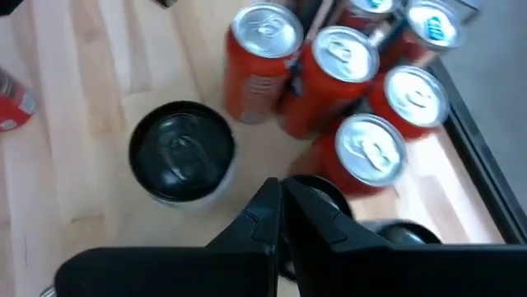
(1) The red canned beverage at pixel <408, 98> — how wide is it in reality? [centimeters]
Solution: That'd be about 6.1 cm.
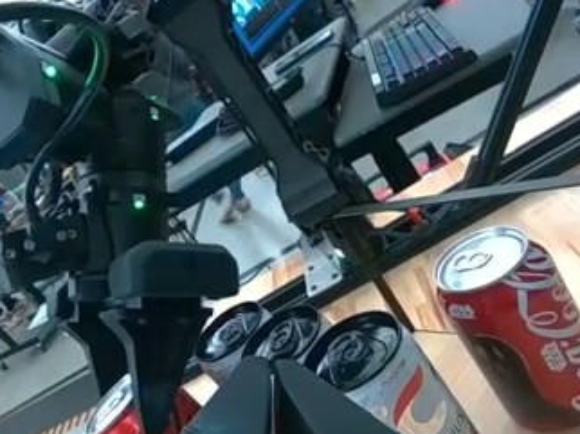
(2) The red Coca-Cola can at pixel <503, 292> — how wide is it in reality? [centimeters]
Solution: That'd be about 6.0 cm.
